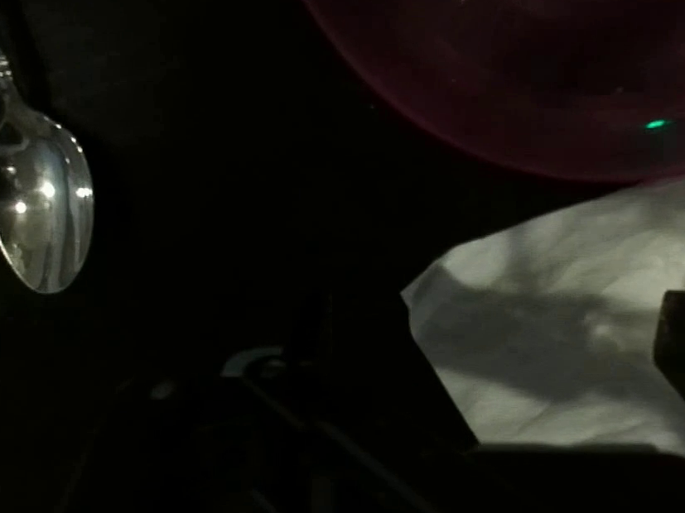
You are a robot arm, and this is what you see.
The surface at (613, 35) has a depth from the camera of 6 inches.
From where the picture was taken, the towel at (546, 256) is about 7 inches away.
Of the metal spoon at (39, 198) and the maroon dish at (546, 136), the one in front from the camera's view is the maroon dish.
Seen from the camera, the surface at (471, 391) lies at a depth of 9 inches.
